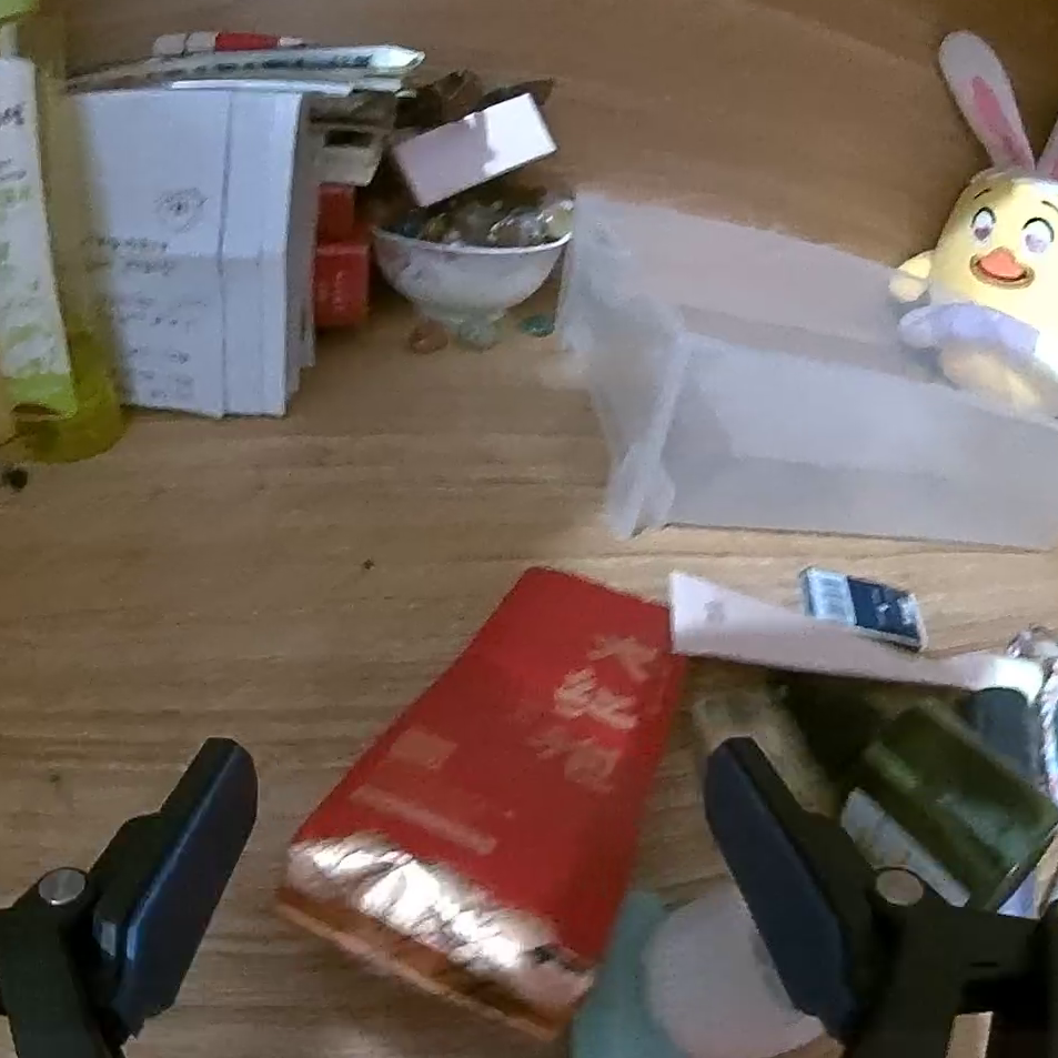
**With the wrist camera held in place, toward which side should the white tape roll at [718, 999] be moved to centre it horizontally in the image?**
Left

**Based on the photo, is the red packet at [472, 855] too wide to grip with fingers that open to 100 millimeters?**
No

**For the red packet to end up at the white tape roll, does it shift right or left?**
Right

**To place the red packet at the yellow chick plush, which direction across the image would it travel, left or right?**
Right

**So to get the yellow chick plush to the red packet, are we moving it closer to the camera or farther from the camera?**
Closer

**Where is the yellow chick plush vertically in the frame compared to the red packet, up or down?**
Up

